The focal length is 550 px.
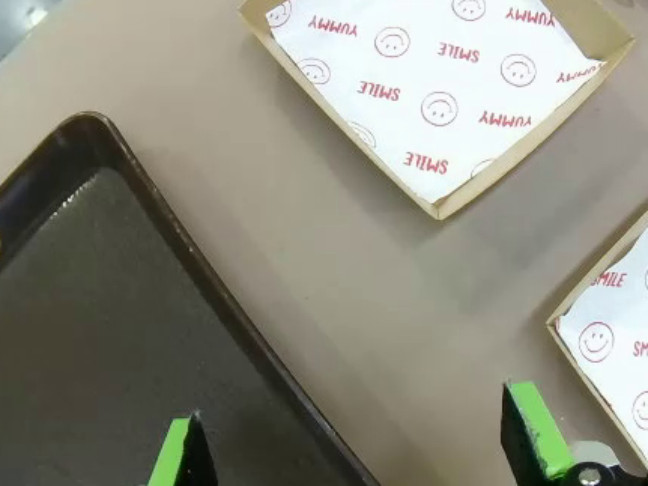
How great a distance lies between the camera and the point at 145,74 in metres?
0.28

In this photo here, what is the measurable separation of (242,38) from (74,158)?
0.372ft

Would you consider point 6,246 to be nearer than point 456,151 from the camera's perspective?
No

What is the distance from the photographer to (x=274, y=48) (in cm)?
25.4

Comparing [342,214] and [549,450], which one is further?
[342,214]

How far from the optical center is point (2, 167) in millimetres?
295

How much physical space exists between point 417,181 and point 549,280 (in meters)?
0.08

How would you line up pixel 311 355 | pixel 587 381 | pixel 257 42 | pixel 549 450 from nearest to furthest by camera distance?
pixel 549 450
pixel 587 381
pixel 311 355
pixel 257 42

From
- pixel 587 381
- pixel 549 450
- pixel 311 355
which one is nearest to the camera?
pixel 549 450

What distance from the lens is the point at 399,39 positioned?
0.26 m

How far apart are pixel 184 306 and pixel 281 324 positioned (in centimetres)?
4.9

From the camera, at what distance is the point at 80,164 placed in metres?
0.28

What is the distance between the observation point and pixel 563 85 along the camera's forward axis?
0.24m

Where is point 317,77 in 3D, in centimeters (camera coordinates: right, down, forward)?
(-0.3, -8.3, 26.6)

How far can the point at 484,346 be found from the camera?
23.6 centimetres

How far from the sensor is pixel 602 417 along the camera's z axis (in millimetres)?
222

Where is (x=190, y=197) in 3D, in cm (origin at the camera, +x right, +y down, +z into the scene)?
(-6.8, -2.3, 26.9)

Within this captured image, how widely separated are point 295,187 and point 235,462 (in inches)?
5.32

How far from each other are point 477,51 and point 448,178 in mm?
68

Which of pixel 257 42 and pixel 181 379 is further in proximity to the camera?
pixel 257 42

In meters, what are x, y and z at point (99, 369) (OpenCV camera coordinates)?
(-0.116, 0.065, 0.261)

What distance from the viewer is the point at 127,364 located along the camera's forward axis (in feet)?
0.85

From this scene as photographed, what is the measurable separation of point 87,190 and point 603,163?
0.27 meters
